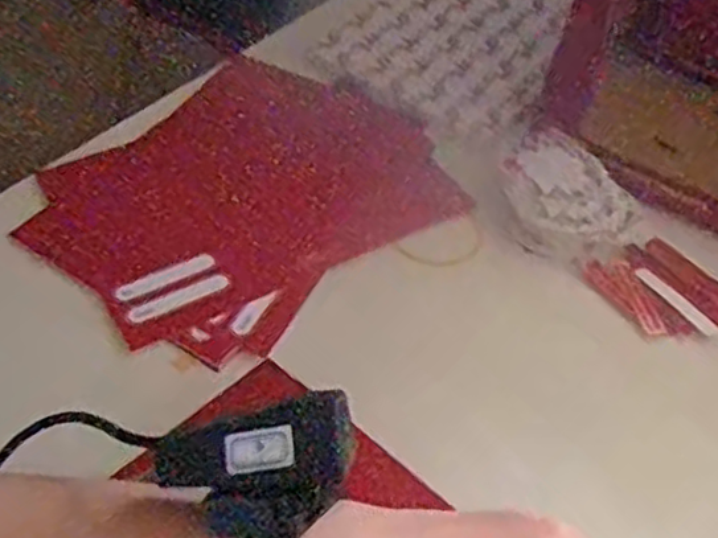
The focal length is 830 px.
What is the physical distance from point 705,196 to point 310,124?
0.948ft

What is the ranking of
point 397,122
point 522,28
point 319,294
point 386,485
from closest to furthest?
point 386,485, point 319,294, point 397,122, point 522,28

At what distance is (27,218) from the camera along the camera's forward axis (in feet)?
1.732

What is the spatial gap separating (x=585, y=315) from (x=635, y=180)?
12.4 cm

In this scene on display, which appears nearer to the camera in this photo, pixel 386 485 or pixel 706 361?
pixel 386 485

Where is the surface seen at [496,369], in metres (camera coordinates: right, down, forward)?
(0.086, 0.063, 0.532)

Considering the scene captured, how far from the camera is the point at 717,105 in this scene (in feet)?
2.121

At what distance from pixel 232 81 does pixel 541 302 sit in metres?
0.273

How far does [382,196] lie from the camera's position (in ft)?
1.898

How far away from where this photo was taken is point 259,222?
1.793ft

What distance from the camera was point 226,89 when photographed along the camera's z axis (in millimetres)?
600

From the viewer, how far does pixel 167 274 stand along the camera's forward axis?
0.511 metres

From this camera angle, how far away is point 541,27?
2.387ft

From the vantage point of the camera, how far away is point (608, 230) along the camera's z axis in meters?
0.557

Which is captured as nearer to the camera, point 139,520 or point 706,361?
point 139,520

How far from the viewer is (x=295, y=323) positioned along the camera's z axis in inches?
19.51

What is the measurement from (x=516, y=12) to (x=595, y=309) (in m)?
0.330

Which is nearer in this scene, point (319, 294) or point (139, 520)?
point (139, 520)

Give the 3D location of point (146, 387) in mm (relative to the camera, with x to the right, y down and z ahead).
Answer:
(-124, 69, 479)

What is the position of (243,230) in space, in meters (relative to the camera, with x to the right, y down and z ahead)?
(-0.076, -0.025, 0.544)

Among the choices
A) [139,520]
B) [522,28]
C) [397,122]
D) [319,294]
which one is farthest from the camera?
[522,28]

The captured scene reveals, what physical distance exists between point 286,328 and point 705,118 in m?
0.372

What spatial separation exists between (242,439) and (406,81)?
0.428 metres
